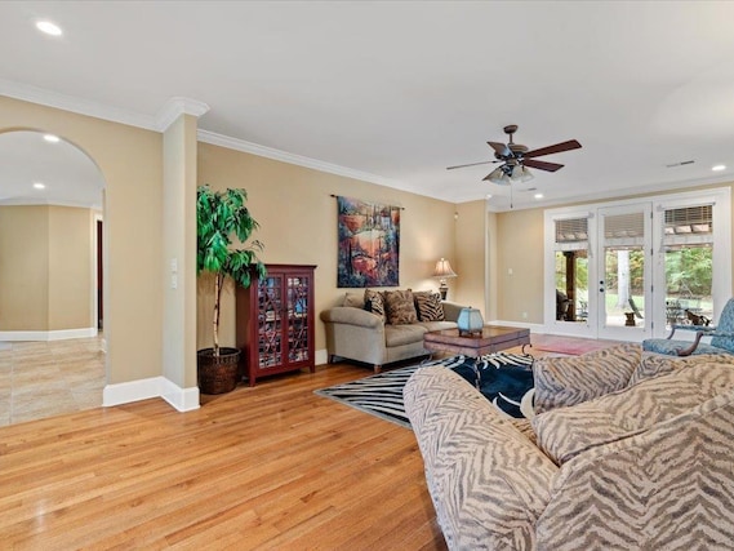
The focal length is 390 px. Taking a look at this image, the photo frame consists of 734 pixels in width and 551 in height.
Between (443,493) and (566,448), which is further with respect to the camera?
(443,493)

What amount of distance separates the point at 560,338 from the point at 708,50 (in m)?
5.30

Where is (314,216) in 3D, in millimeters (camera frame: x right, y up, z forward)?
(-688, 765, 5041)

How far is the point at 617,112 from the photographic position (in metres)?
3.64

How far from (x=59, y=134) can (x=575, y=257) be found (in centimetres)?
778

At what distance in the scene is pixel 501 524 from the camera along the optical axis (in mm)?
864

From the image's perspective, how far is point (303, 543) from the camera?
65.8 inches

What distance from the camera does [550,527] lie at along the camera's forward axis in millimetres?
832

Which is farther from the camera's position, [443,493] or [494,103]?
[494,103]

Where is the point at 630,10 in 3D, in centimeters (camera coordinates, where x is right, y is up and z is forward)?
(149, 150, 225)

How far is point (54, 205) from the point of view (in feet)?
23.5

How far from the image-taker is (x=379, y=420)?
310cm

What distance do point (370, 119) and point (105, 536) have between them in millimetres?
3541

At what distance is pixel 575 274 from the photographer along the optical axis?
7.43 m

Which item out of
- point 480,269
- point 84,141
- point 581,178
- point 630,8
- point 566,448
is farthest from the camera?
point 480,269

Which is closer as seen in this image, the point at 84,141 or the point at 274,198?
the point at 84,141

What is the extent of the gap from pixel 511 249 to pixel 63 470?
797 centimetres

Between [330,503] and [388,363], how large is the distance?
8.94 feet

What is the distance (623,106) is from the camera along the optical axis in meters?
3.50

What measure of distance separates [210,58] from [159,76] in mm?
536

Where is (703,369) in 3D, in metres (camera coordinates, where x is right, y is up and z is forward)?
(0.89, -0.25, 1.05)

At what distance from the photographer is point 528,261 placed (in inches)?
319

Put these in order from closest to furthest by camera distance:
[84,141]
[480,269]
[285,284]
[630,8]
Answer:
[630,8] → [84,141] → [285,284] → [480,269]
